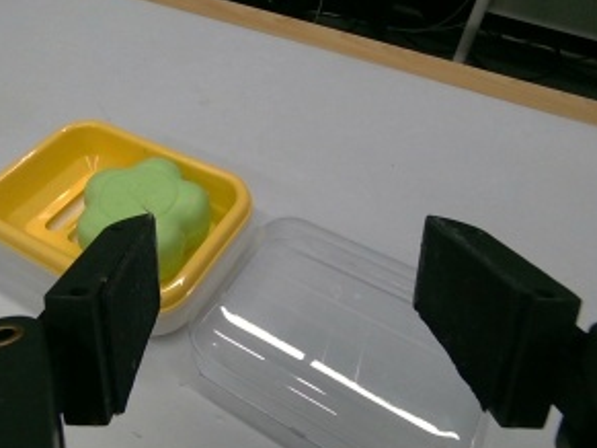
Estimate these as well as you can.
[request] i need the depth for the spot at (99, 418)
A) 13.7 cm
B) 3.4 cm
C) 1.7 cm
D) 6.8 cm
[reply] D) 6.8 cm
[request] i need the depth for the yellow soap dish at pixel (9, 204)
A) 12.1 cm
B) 77.7 cm
C) 41.8 cm
D) 22.5 cm
[reply] D) 22.5 cm
[request] i need the depth for the spot at (456, 134)
A) 22.3 cm
B) 33.6 cm
[reply] B) 33.6 cm
[request] i need the depth for the green flower-shaped soap at pixel (146, 204)
A) 6.7 cm
B) 11.7 cm
C) 20.4 cm
D) 35.6 cm
[reply] C) 20.4 cm
[request] i need the depth for the spot at (222, 342)
A) 6.7 cm
B) 21.2 cm
C) 11.9 cm
D) 37.7 cm
[reply] B) 21.2 cm
[request] i need the depth for the spot at (21, 99)
A) 10.4 cm
B) 18.3 cm
C) 32.3 cm
D) 56.8 cm
[reply] C) 32.3 cm
[request] Work out how far the spot at (99, 418) is from the yellow soap dish at pixel (9, 204).
A) 35.4 cm
B) 20.5 cm
[reply] B) 20.5 cm
[request] Tell me whether the spot at (284, 262) is closer to the camera than the spot at (230, 23).
A) Yes
B) No
[reply] A) Yes
